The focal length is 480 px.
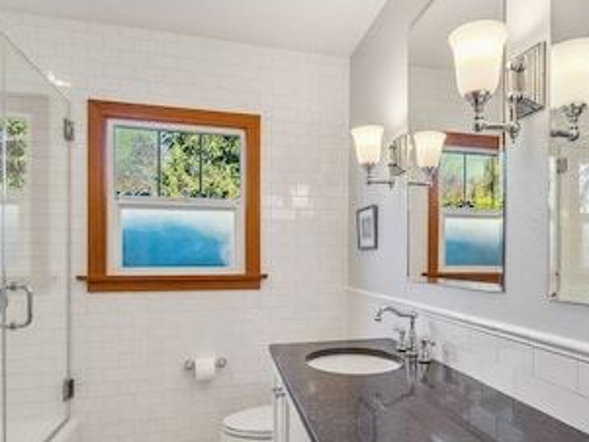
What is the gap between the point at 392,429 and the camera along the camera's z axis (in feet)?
3.44

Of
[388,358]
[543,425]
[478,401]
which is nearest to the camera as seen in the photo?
[543,425]

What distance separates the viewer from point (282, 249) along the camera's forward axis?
277 centimetres

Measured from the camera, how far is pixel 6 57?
94.6 inches

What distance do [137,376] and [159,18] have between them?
183 centimetres

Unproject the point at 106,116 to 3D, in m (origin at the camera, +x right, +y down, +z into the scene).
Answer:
(-0.93, -0.51, 2.65)

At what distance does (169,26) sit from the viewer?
2670 millimetres

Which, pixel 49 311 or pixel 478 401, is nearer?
pixel 478 401

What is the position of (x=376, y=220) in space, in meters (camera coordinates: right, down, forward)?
(0.43, 0.01, 2.36)

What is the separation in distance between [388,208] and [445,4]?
865 mm

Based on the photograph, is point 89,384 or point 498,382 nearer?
point 498,382

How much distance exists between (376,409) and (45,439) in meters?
1.81

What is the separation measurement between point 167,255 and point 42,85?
988mm

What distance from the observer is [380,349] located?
193 centimetres

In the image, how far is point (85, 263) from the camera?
2573mm

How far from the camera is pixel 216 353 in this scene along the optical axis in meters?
2.64

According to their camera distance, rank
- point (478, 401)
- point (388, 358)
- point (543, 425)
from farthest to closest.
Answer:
point (388, 358)
point (478, 401)
point (543, 425)

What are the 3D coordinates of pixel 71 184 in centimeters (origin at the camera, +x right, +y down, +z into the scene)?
(-109, -16, 260)

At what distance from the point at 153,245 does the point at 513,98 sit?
2.02 m

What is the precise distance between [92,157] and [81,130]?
14 centimetres

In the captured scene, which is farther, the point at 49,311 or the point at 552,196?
the point at 49,311

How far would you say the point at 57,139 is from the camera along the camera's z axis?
2564mm

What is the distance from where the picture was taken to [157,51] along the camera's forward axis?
2723 millimetres
